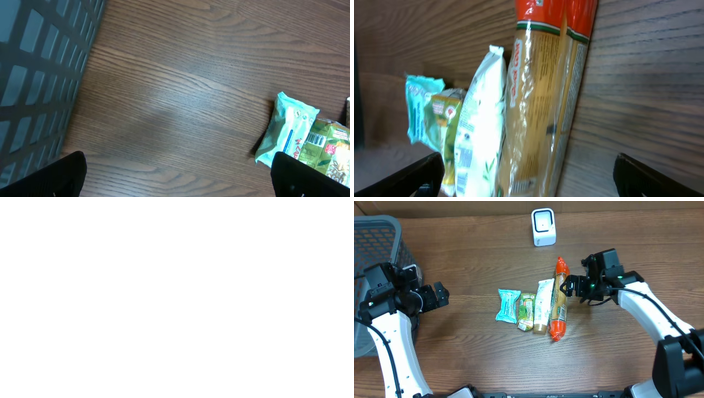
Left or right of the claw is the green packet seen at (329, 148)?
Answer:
right
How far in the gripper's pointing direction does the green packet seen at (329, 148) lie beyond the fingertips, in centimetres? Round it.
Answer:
approx. 15 centimetres
